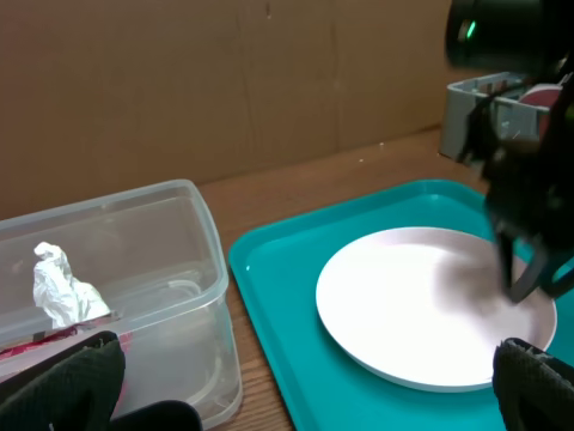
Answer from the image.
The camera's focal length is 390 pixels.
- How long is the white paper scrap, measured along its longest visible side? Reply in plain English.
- 2.6in.
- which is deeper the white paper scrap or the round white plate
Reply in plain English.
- The round white plate is deeper.
